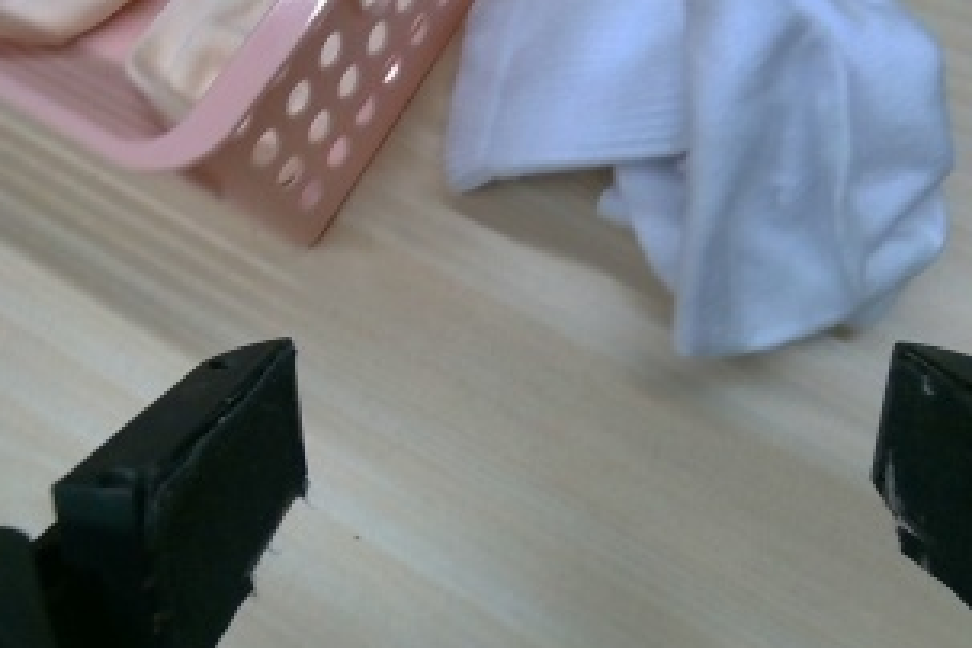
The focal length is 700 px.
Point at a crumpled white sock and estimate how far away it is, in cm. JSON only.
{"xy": [761, 139], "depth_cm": 16.5}
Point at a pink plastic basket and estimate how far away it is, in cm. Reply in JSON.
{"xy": [328, 97], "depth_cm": 18.4}
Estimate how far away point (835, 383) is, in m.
0.198
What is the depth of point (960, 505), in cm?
7.8
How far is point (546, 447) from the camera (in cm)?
20.2
